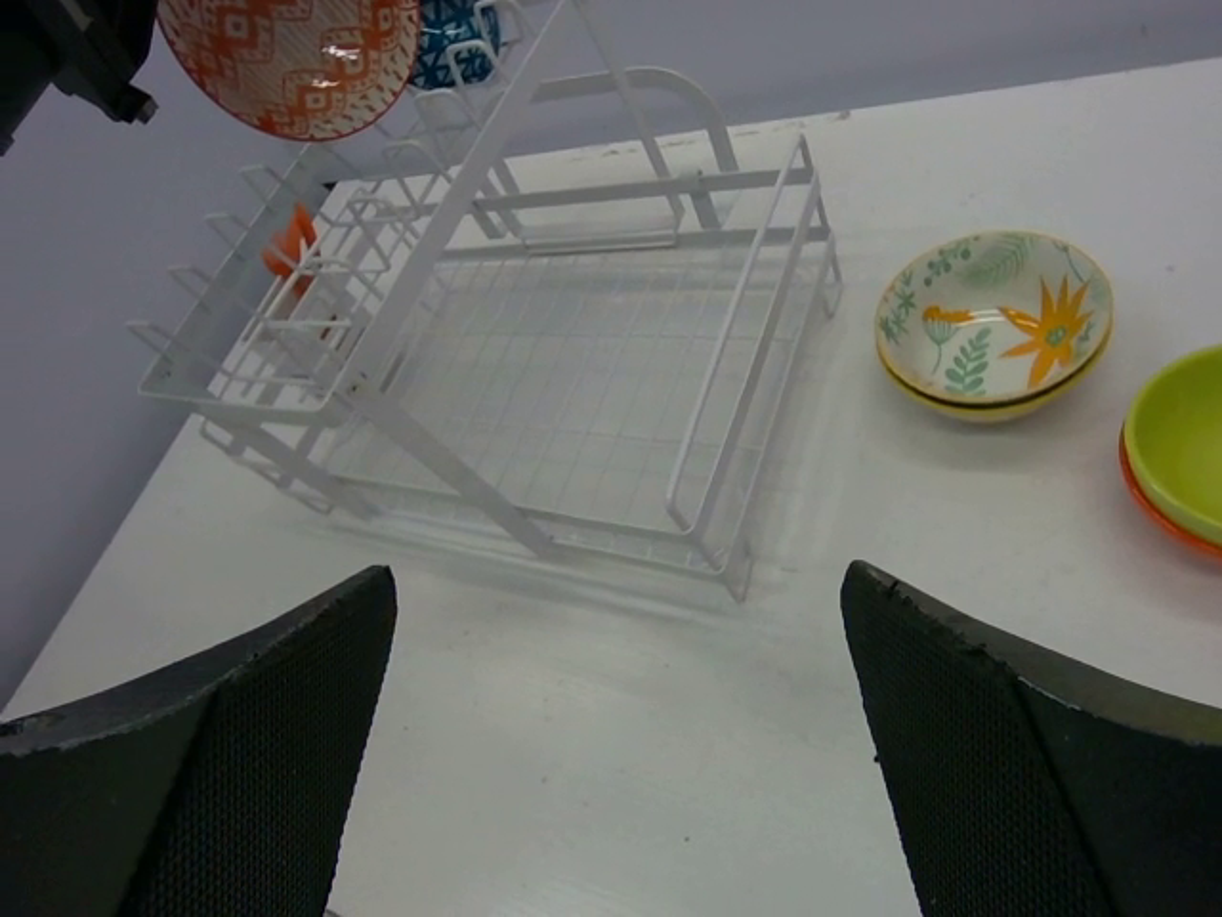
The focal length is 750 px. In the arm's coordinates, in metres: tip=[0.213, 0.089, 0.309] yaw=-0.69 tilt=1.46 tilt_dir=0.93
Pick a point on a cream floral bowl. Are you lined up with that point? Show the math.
Cream floral bowl: pixel (995, 316)
Spot straight below the gripper: (864, 799)
Error right in the picture ≈ 0.126 m
Error up in the picture ≈ 0.265 m
Picture right, in the arm's axes = (cos(yaw), sin(yaw)) = (cos(-0.69), sin(-0.69)) = (0.771, -0.637)
Picture up, in the arm's axes = (-sin(yaw), cos(yaw)) = (0.637, 0.771)
Move = error right × picture right + error up × picture up = 0.126 × (0.771, -0.637) + 0.265 × (0.637, 0.771) = (0.266, 0.124) m
New position = tip + move = (0.213, 0.089) + (0.266, 0.124) = (0.479, 0.213) m
Distance to move = √(0.266² + 0.124²) = 0.293 m
Lined up (within 0.02 m)? 0.293 ≥ 0.02, so no
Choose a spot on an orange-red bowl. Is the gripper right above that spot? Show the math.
Orange-red bowl: pixel (1165, 524)
Spot straight below the gripper: (864, 799)
Error right in the picture ≈ 0.159 m
Error up in the picture ≈ 0.098 m
Picture right, in the arm's axes = (cos(yaw), sin(yaw)) = (cos(-0.69), sin(-0.69)) = (0.771, -0.637)
Picture up, in the arm's axes = (-sin(yaw), cos(yaw)) = (0.637, 0.771)
Move = error right × picture right + error up × picture up = 0.159 × (0.771, -0.637) + 0.098 × (0.637, 0.771) = (0.185, -0.026) m
New position = tip + move = (0.213, 0.089) + (0.185, -0.026) = (0.398, 0.063) m
Distance to move = √(0.185² + (-0.026)²) = 0.187 m
Lined up (within 0.02 m)? 0.187 ≥ 0.02, so no
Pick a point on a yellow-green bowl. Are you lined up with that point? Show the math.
Yellow-green bowl: pixel (1173, 425)
Spot straight below the gripper: (864, 799)
Error right in the picture ≈ 0.181 m
Error up in the picture ≈ 0.153 m
Picture right, in the arm's axes = (cos(yaw), sin(yaw)) = (cos(-0.69), sin(-0.69)) = (0.771, -0.637)
Picture up, in the arm's axes = (-sin(yaw), cos(yaw)) = (0.637, 0.771)
Move = error right × picture right + error up × picture up = 0.181 × (0.771, -0.637) + 0.153 × (0.637, 0.771) = (0.237, 0.003) m
New position = tip + move = (0.213, 0.089) + (0.237, 0.003) = (0.450, 0.092) m
Distance to move = √(0.237² + 0.003²) = 0.237 m
Lined up (within 0.02 m)? 0.237 ≥ 0.02, so no
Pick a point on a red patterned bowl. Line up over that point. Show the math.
Red patterned bowl: pixel (298, 67)
Spot straight below the gripper: (864, 799)
Error right in the picture ≈ -0.169 m
Error up in the picture ≈ 0.290 m
Picture right, in the arm's axes = (cos(yaw), sin(yaw)) = (cos(-0.69), sin(-0.69)) = (0.771, -0.637)
Picture up, in the arm's axes = (-sin(yaw), cos(yaw)) = (0.637, 0.771)
Move = error right × picture right + error up × picture up = -0.169 × (0.771, -0.637) + 0.290 × (0.637, 0.771) = (0.054, 0.331) m
New position = tip + move = (0.213, 0.089) + (0.054, 0.331) = (0.267, 0.420) m
Distance to move = √(0.054² + 0.331²) = 0.335 m
Lined up before the move (within 0.02 m)? 0.335 ≥ 0.02, so no
